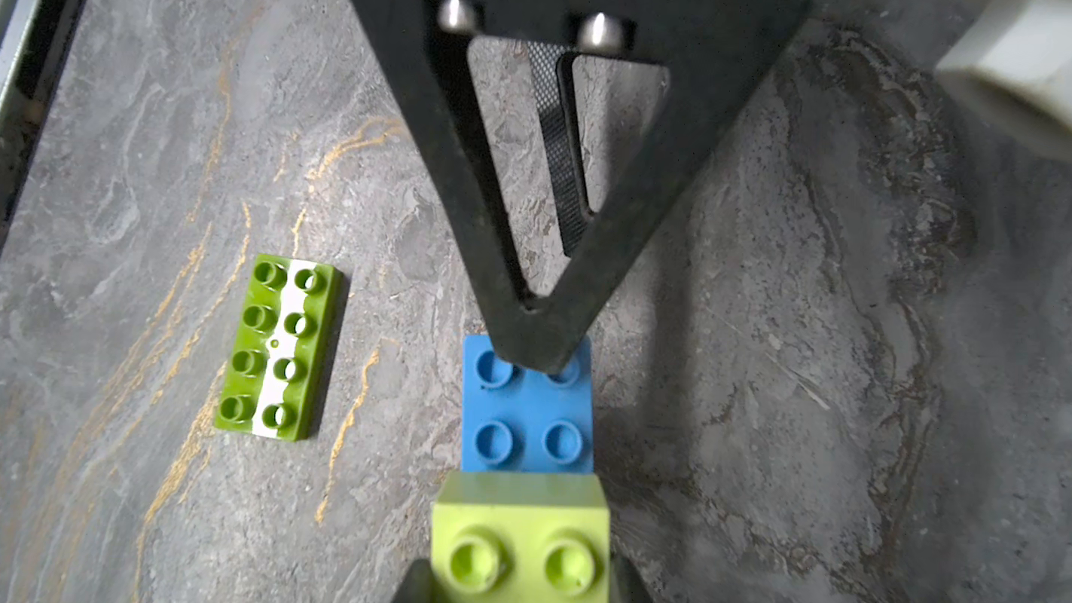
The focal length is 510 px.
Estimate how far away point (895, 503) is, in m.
0.192
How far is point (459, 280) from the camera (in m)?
0.204
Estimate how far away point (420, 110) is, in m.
0.085
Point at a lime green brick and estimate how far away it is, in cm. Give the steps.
Location: (292, 296)
Edges: (236, 337), (324, 358)
Size in the image = sqrt((324 - 236)**2 + (358 - 337)**2) = 90 px
Actual size ~ 3.4 cm
Depth = focal length * actual size / size in the image = 510 * 3.4 / 90 = 19.3 cm
